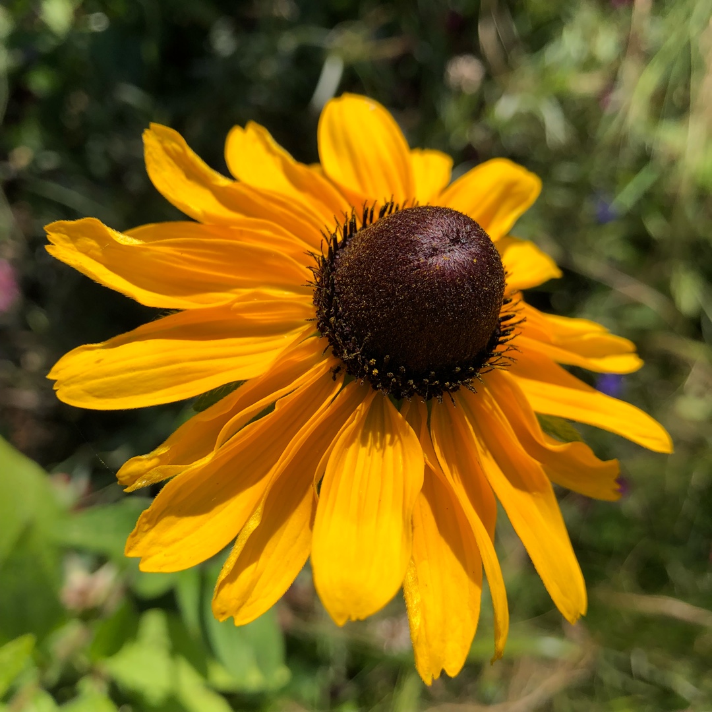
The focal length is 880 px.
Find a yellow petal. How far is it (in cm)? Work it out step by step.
Location: (175, 263)
Opposite edges: (46, 248), (307, 277)
Size in pixels = √((307 − 46)² + (277 − 248)²) = 263 px
Physical size ≈ 2.8 cm
Depth = focal length × physical size ÷ size in pixels = 880 × 2.8 ÷ 263 = 9.4 cm
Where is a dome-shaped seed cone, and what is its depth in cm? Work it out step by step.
Location: (420, 288)
Opposite edges: (334, 277), (502, 300)
Size in pixels = √((502 − 334)² + (300 − 277)²) = 170 px
Physical size ≈ 1.8 cm
Depth = focal length × physical size ÷ size in pixels = 880 × 1.8 ÷ 170 = 9.3 cm
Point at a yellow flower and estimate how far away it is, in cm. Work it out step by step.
Location: (329, 389)
Opposite edges: (145, 154), (585, 603)
Size in pixels = √((585 − 145)² + (603 − 154)²) = 629 px
Physical size ≈ 6.6 cm
Depth = focal length × physical size ÷ size in pixels = 880 × 6.6 ÷ 629 = 9.2 cm
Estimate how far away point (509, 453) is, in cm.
9.7
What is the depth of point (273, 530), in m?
0.09
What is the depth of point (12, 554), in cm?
10.4
